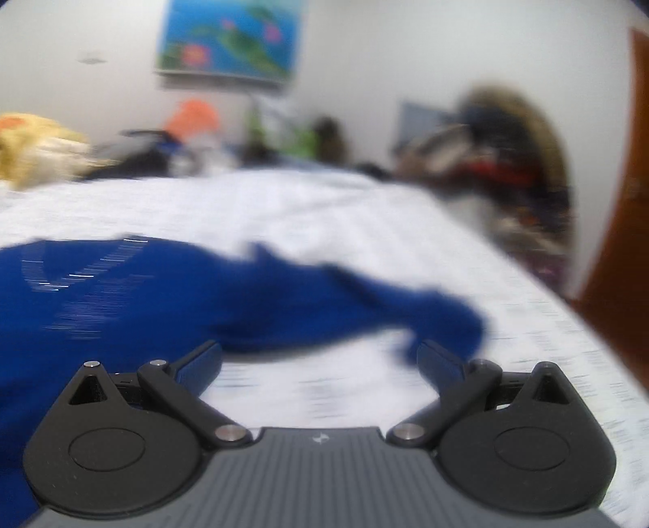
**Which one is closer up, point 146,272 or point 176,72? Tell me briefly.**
Point 146,272 is the nearer one.

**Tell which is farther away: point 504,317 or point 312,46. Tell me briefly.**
point 312,46

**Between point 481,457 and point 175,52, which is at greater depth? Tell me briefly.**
It's point 175,52.

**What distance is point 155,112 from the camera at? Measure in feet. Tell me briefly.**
That's 5.9 ft.

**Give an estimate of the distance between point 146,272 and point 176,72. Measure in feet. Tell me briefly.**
Around 7.5 ft, point to point.

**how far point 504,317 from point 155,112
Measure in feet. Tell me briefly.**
Best guess: 7.9 ft.

